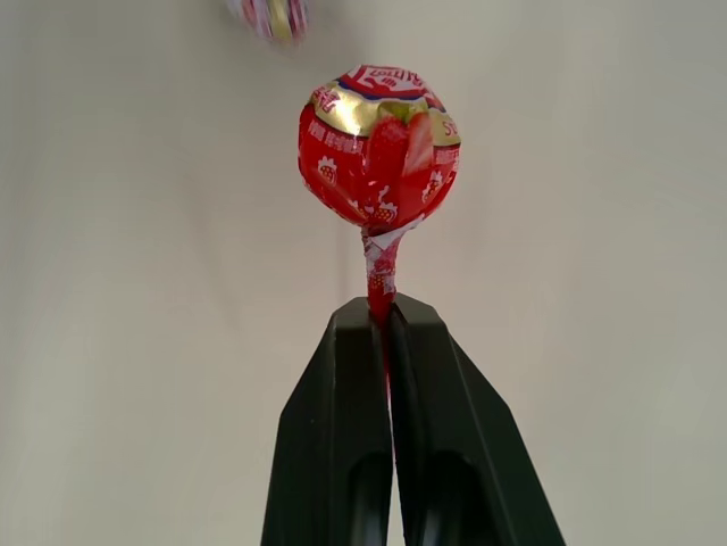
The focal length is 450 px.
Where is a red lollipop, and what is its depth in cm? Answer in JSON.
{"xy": [378, 142], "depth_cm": 7.4}
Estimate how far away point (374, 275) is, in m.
0.087
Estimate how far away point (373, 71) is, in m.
0.082
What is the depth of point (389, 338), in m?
0.083
